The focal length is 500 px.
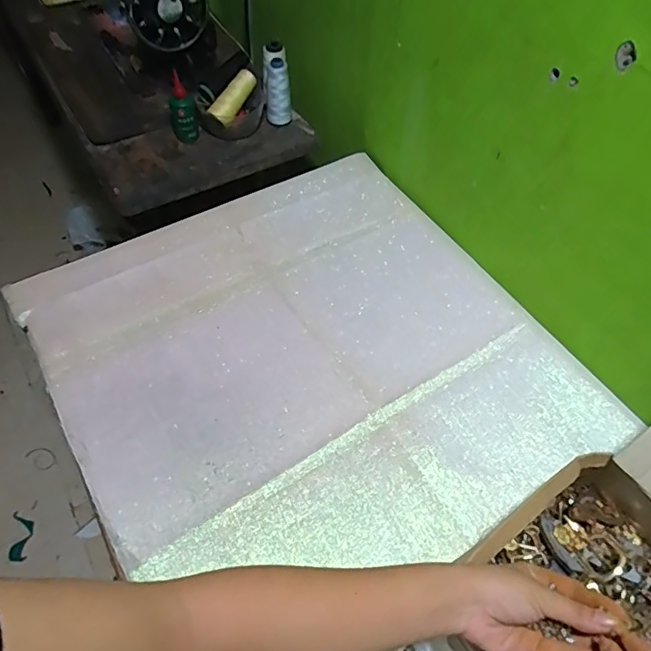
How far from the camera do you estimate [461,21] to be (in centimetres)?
62.2

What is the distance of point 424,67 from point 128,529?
0.708 m

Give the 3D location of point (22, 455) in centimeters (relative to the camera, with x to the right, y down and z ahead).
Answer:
(-81.8, 35.0, 133.8)

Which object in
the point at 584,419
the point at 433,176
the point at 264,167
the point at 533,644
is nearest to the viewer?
the point at 533,644

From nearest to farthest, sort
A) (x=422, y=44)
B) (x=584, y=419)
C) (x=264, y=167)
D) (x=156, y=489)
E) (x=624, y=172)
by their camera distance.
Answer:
(x=624, y=172), (x=156, y=489), (x=584, y=419), (x=422, y=44), (x=264, y=167)

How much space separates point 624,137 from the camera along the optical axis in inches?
19.34

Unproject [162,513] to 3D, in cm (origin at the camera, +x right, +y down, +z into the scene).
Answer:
(-17.9, 20.6, 54.1)

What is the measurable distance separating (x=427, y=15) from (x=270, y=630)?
732 mm

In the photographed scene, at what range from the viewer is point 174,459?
1.892 feet

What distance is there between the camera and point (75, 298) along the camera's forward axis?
70.2 cm

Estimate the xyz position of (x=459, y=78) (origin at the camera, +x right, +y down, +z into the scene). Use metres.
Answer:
(0.178, -0.328, 0.657)

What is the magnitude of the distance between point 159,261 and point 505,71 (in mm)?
530

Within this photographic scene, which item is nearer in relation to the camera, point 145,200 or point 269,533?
point 269,533

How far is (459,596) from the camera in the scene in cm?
36.8

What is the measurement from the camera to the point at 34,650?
218 mm

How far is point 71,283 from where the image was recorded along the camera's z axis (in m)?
0.704

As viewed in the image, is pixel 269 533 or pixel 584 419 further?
pixel 584 419

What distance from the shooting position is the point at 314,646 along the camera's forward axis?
33.0cm

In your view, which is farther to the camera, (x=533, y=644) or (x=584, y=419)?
(x=584, y=419)

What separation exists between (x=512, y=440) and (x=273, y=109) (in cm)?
71.6

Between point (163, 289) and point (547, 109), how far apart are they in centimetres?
54.1

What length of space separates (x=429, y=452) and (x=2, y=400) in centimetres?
137.2

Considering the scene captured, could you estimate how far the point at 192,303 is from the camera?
0.711 m
